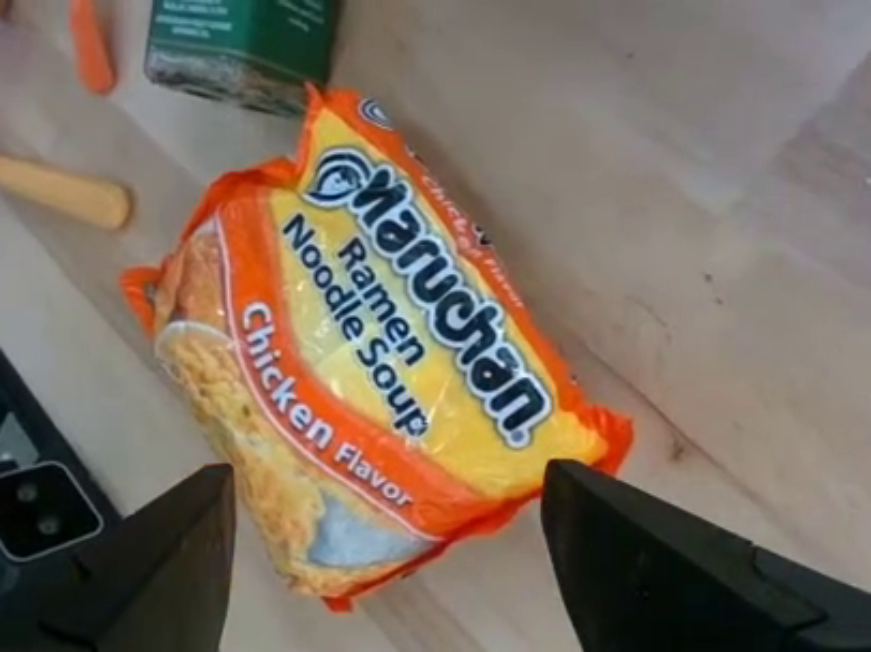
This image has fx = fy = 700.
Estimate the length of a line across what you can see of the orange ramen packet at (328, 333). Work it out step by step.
Real size ≈ 12.7 cm
Edges: (215, 185), (481, 532)
Size in pixels = sqrt((481 - 215)^2 + (532 - 185)^2) = 437 px
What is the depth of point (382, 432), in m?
0.184
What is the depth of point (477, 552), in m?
0.212
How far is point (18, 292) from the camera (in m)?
0.336
